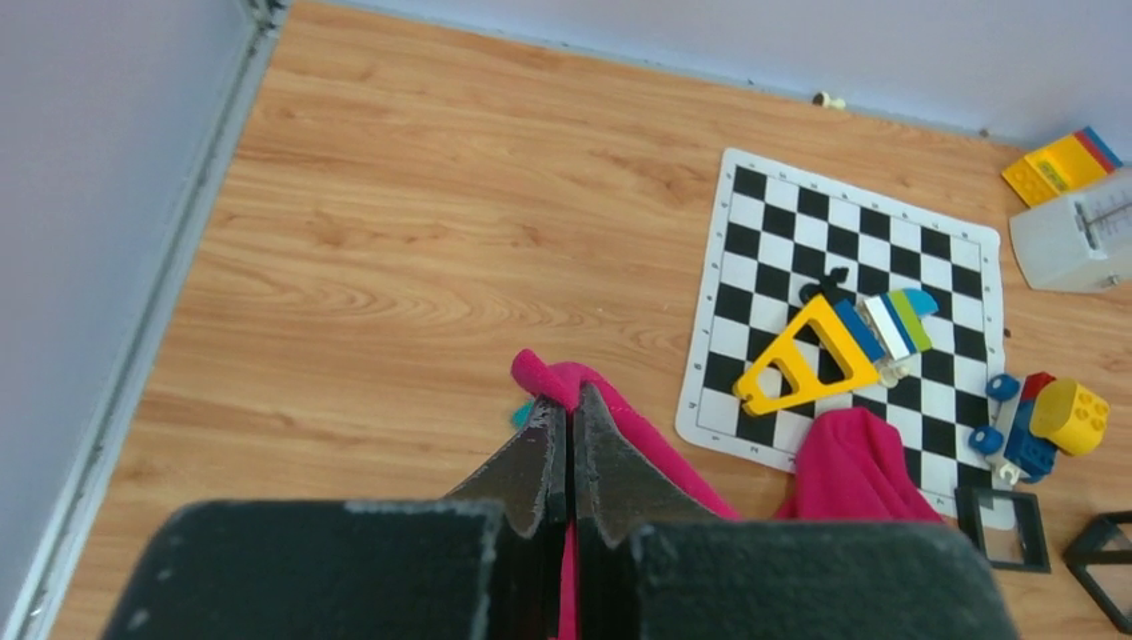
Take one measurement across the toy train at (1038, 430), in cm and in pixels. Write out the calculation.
Real size ≈ 9.9 cm
Edge pixels: (1021, 481), (1056, 378)
Size in pixels = √((1056 - 1021)² + (481 - 378)²) = 109 px
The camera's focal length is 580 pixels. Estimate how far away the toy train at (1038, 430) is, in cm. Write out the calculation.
Depth = focal length · real size / size in pixels = 580 · 9.9 / 109 = 52.7 cm
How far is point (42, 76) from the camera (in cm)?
38.3
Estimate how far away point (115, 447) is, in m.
0.440
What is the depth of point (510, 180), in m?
0.575
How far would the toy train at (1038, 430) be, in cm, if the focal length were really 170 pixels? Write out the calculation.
Depth = focal length · real size / size in pixels = 170 · 9.9 / 109 = 15.4 cm
